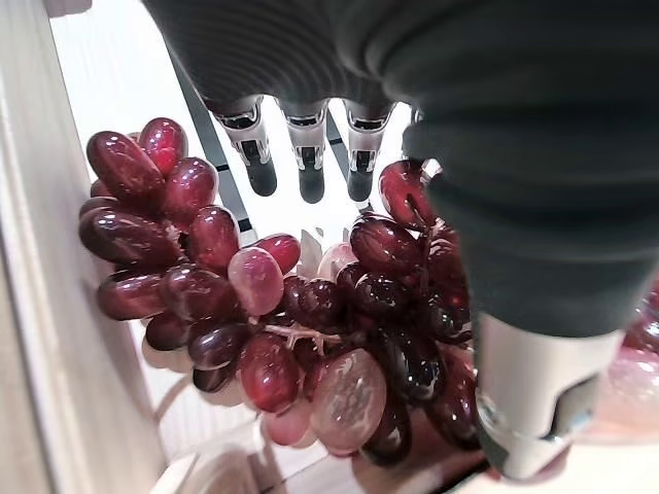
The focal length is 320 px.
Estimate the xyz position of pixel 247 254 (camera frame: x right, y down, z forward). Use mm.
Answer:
(-36, -5, 127)

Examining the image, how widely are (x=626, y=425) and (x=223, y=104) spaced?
0.476 feet

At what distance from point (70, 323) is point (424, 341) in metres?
0.12

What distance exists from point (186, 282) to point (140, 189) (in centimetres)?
4.6

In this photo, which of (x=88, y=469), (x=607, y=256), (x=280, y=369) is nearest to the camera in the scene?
(x=607, y=256)

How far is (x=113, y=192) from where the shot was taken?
0.435 feet

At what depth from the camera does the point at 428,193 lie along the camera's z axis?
67 mm

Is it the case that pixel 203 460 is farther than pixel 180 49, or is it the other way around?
pixel 203 460

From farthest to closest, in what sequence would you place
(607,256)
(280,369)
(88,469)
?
(280,369) > (88,469) > (607,256)

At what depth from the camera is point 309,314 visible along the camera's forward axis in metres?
0.13

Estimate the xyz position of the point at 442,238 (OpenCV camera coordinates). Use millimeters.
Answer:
(41, -11, 125)

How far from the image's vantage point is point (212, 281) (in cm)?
12.9

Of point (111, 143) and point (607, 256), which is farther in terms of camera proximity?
point (111, 143)

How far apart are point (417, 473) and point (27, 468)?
0.11 meters

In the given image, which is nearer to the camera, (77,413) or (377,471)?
(77,413)

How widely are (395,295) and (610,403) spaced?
0.235 feet

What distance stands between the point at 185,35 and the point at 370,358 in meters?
0.10

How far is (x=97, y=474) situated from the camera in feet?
0.27

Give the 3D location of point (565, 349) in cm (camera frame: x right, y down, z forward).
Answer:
(4.4, 1.6, 6.3)

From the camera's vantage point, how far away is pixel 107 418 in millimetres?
99

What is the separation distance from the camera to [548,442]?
76 millimetres

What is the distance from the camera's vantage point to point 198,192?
0.462ft

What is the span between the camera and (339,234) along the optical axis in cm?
18.5
